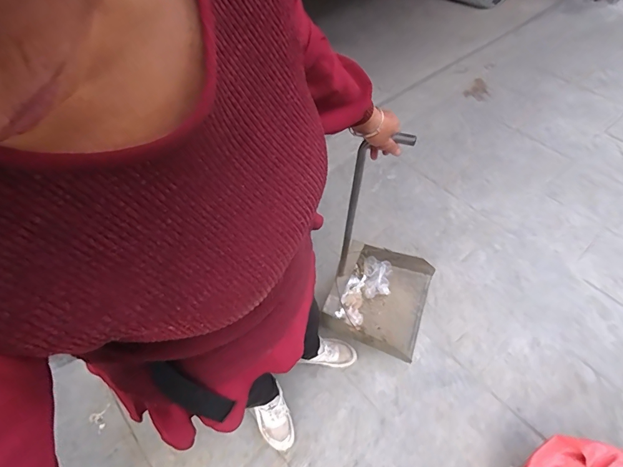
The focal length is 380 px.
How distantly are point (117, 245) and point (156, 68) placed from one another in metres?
0.094

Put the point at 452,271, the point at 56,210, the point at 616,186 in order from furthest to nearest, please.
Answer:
the point at 616,186 → the point at 452,271 → the point at 56,210

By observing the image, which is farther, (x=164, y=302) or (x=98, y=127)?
(x=164, y=302)

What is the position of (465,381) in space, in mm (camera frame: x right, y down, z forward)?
(477, 458, 1170)

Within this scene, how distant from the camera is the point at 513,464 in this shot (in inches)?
40.64

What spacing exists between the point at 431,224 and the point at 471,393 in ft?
2.180

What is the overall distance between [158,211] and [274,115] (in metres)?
0.105

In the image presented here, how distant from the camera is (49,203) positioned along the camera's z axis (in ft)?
0.557

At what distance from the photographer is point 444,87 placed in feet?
6.742

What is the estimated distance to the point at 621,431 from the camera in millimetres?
1059

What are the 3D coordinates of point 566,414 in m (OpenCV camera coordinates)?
(0.741, 0.527, 1.096)

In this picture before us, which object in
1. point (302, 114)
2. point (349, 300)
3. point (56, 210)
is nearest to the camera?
point (56, 210)

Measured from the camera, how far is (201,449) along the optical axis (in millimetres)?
1075

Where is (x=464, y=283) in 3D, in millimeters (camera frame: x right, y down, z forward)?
(557, 181, 1376)

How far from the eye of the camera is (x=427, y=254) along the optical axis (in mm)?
1463

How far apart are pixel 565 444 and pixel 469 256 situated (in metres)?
0.711

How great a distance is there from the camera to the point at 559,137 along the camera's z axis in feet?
5.899

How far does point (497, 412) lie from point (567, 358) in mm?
312

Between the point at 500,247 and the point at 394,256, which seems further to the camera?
the point at 500,247

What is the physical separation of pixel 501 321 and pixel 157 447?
3.805 feet

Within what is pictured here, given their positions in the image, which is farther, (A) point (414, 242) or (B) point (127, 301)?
(A) point (414, 242)

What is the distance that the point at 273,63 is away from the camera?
252mm

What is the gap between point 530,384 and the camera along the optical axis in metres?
1.157
